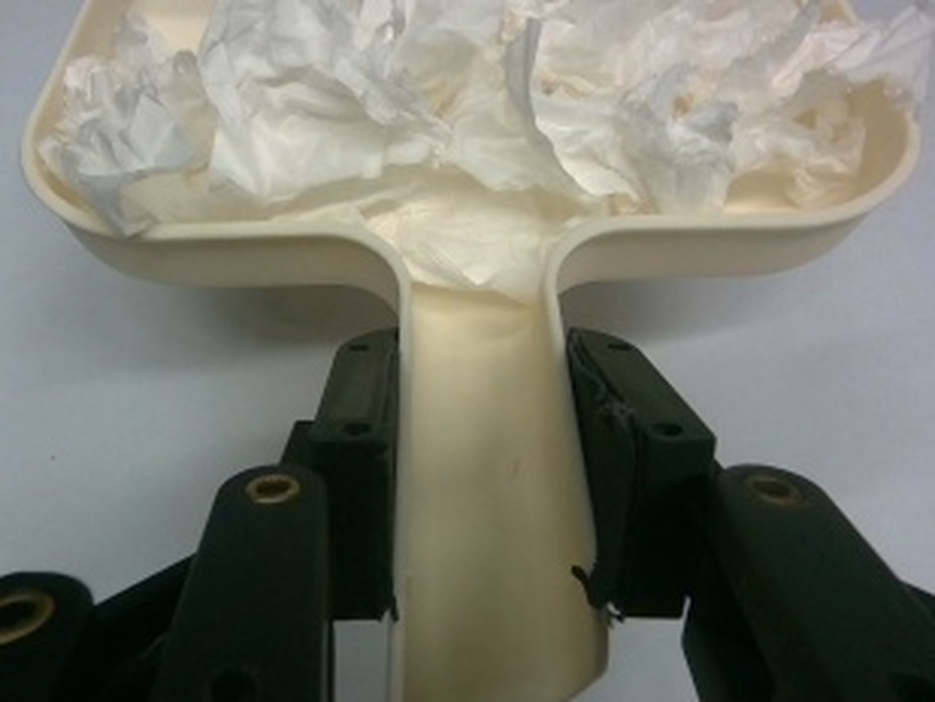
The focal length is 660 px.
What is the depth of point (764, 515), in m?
0.07
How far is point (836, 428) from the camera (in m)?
0.16
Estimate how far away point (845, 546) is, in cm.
6.1
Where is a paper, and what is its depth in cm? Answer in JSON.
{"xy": [461, 125], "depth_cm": 11.1}
